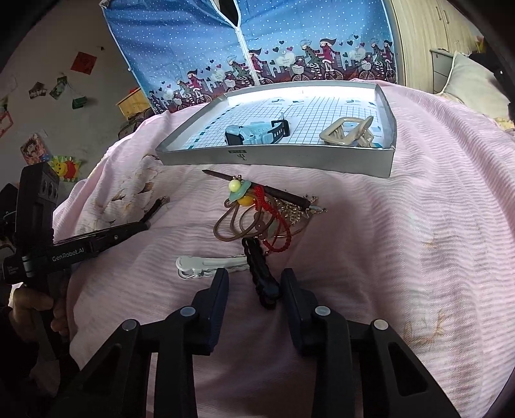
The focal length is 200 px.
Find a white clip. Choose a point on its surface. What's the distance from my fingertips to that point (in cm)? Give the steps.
Where the fingertips would meet: at (255, 278), depth ≈ 12.9 cm
White clip: at (190, 267), depth ≈ 12.2 cm
Ahead = object depth - fingertip depth = 12.2 - 12.9 = -0.7 cm
Right of the fingertips ≈ -4.3 cm
Down from the fingertips ≈ -0.8 cm
Distance = sqrt(ahead^2 + right^2 + down^2) = sqrt((-0.7)^2 + (-4.3)^2 + (-0.8)^2) = 4.4 cm
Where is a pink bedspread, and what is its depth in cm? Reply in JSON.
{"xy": [417, 249], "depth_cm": 9.6}
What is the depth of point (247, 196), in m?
0.171
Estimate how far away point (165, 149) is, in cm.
31.0
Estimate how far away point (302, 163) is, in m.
0.186
